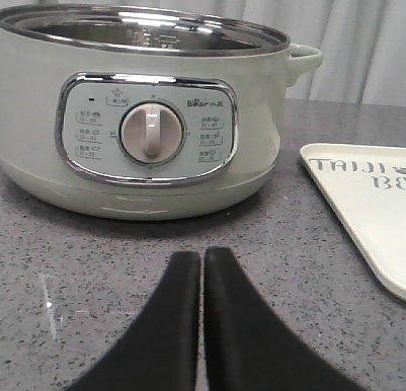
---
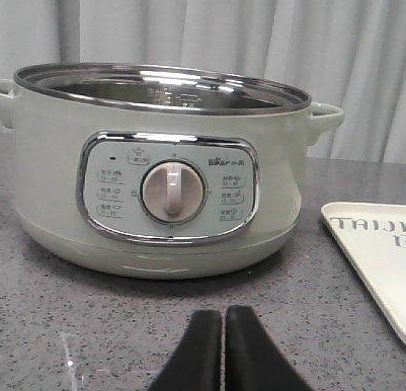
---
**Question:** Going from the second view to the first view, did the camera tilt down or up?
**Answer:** Down

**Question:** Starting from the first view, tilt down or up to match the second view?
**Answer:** Up

